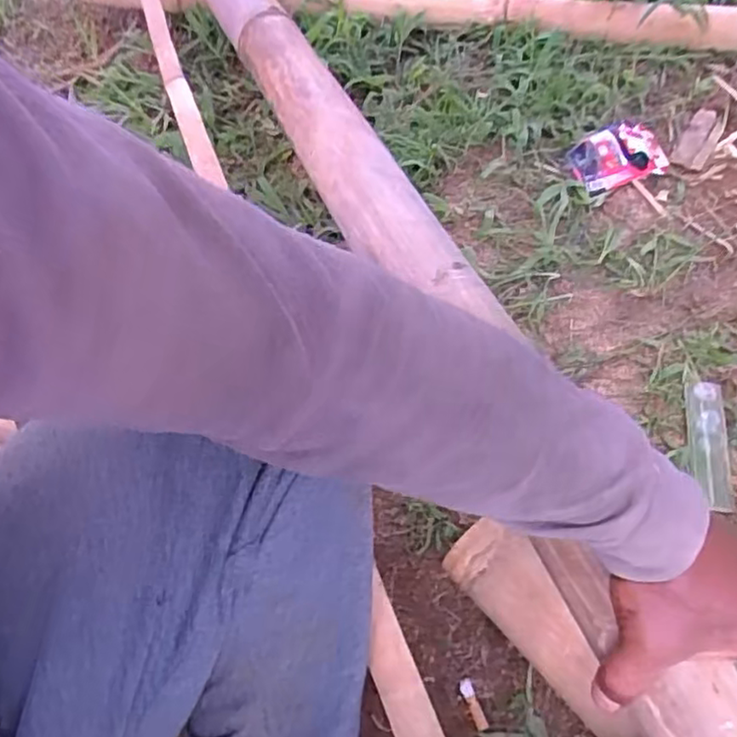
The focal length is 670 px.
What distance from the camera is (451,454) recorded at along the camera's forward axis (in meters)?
0.293

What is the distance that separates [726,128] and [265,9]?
0.650m

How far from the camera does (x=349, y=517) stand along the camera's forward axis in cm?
39.7

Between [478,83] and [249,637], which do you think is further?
[478,83]

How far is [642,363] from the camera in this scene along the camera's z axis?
0.711 meters

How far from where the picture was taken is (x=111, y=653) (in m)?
0.330

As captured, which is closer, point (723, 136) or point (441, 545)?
point (441, 545)

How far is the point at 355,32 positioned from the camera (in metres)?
1.050

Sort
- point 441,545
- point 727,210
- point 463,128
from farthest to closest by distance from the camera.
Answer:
1. point 463,128
2. point 727,210
3. point 441,545

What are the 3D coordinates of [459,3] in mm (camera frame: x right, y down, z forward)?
(146, -582, 1072)

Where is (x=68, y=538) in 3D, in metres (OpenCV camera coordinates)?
(-0.150, 0.085, 0.336)

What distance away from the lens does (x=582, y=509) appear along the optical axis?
31.9 centimetres

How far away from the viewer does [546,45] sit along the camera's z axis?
1.027 metres

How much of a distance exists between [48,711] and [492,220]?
27.87 inches

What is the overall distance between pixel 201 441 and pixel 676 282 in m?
0.635

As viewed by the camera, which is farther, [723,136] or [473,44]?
[473,44]

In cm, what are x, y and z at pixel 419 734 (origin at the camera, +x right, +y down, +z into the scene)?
(3.1, 22.3, 40.9)

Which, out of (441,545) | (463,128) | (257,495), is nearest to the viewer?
(257,495)

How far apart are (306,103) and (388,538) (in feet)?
1.540

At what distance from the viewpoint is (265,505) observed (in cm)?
34.9

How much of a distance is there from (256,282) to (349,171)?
47.0 centimetres

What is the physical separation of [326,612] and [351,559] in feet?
0.111

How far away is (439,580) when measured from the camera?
606mm
